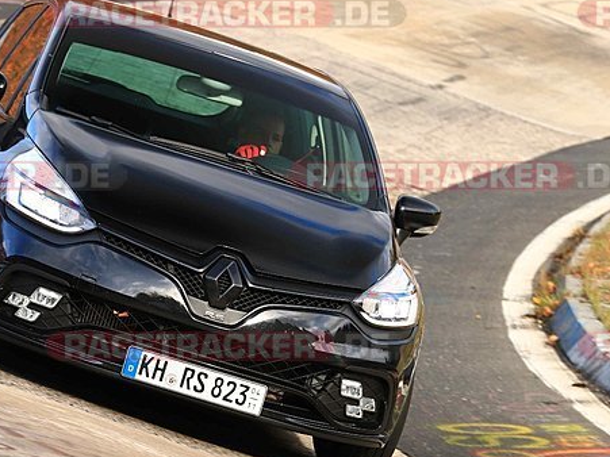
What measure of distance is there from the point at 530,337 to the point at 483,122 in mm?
14188

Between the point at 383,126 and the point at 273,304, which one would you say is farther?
the point at 383,126

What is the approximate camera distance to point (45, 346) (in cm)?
1509

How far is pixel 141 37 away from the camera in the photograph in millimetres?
18419

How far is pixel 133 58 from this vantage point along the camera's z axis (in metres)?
18.0

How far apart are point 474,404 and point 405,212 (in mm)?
2590

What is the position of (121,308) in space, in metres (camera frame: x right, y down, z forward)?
(-0.75, 0.33, 14.94)

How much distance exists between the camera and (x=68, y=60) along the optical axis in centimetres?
1774

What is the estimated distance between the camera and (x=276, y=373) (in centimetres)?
1519

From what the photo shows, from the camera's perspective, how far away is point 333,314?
1533cm

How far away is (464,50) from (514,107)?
3933 mm

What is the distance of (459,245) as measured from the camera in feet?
95.3

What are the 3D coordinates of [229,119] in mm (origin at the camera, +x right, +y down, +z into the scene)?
(-365, -525, 17650)

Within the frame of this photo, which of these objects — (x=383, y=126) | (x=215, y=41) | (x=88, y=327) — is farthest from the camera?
(x=383, y=126)

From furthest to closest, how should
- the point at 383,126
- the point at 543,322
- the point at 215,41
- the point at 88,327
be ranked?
the point at 383,126
the point at 543,322
the point at 215,41
the point at 88,327

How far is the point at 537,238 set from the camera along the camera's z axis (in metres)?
30.2

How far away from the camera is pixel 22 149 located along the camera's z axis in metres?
16.1

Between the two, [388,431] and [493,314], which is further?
[493,314]

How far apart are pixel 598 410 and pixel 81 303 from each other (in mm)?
6138

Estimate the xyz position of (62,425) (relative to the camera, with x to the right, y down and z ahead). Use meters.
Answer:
(-0.92, 0.75, 13.91)

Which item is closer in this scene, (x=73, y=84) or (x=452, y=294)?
(x=73, y=84)

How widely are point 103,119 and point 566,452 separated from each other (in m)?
3.21

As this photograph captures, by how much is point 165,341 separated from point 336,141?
11.2 feet
